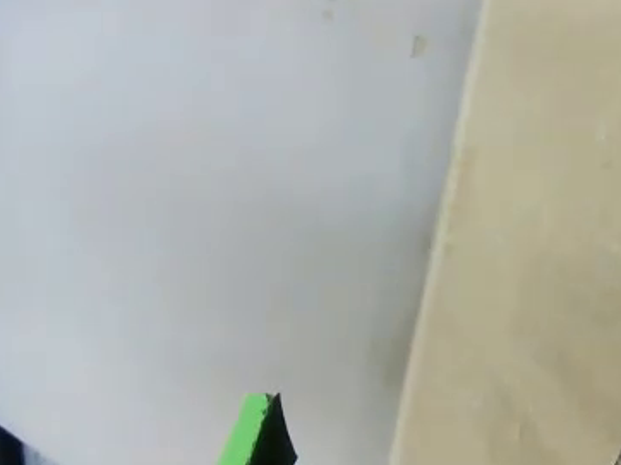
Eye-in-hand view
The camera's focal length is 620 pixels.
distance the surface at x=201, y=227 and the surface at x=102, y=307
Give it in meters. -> approximately 0.094 meters
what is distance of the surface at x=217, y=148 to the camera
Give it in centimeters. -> approximately 35.6 centimeters
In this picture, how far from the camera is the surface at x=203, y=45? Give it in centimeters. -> approximately 34.8 centimeters
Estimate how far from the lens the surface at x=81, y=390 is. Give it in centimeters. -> approximately 41.3 centimeters
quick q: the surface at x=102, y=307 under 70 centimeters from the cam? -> yes
